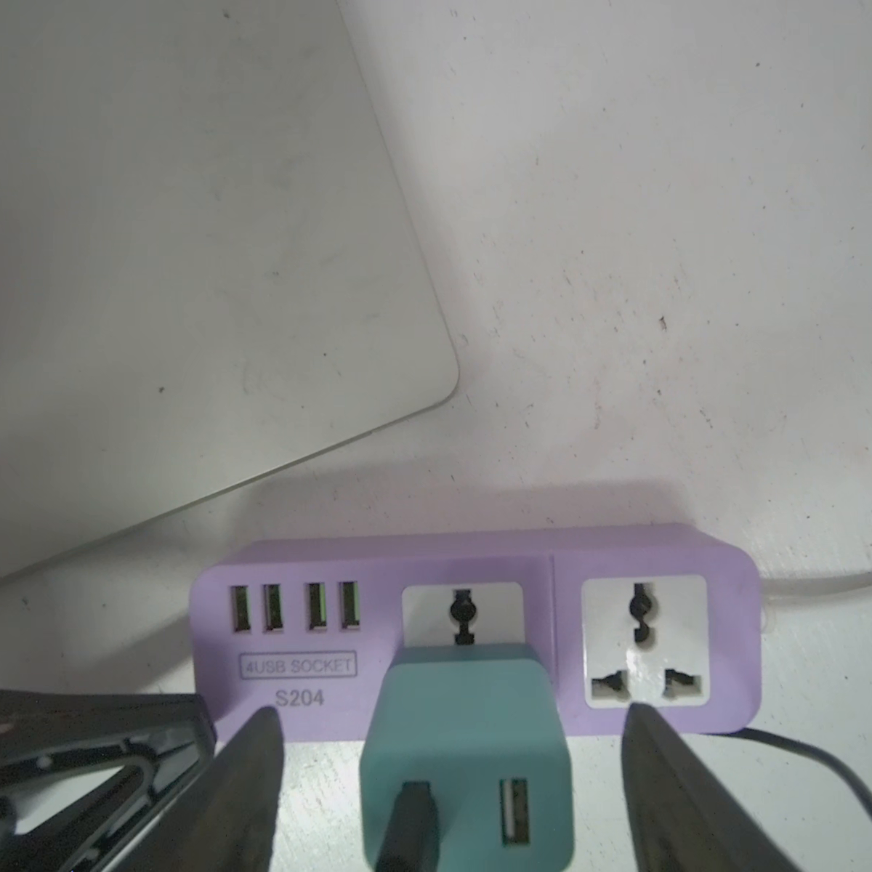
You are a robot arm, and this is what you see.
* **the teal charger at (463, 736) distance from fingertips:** 10 mm.
